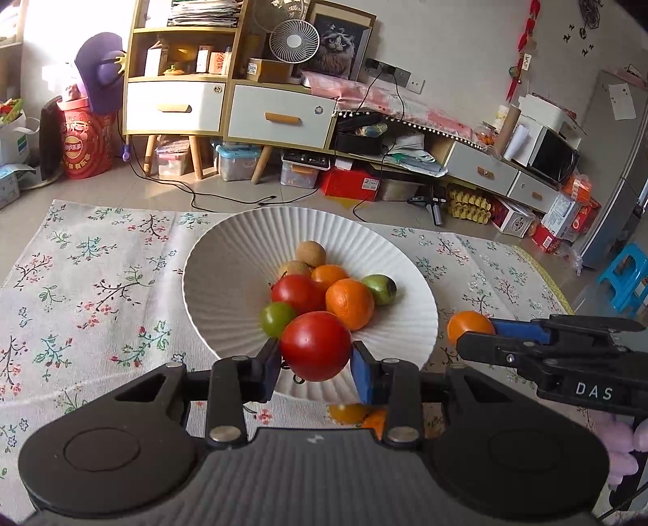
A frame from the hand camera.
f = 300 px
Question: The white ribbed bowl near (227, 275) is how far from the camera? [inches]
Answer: 9.5 in

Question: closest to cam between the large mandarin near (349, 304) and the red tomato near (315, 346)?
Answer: the red tomato

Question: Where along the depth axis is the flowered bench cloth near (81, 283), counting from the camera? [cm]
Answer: 21.8 cm

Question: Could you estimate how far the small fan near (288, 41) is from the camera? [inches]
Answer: 33.4 in

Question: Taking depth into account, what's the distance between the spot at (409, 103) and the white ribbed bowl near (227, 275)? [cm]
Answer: 114.4 cm

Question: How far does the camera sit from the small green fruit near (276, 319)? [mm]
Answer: 208 mm

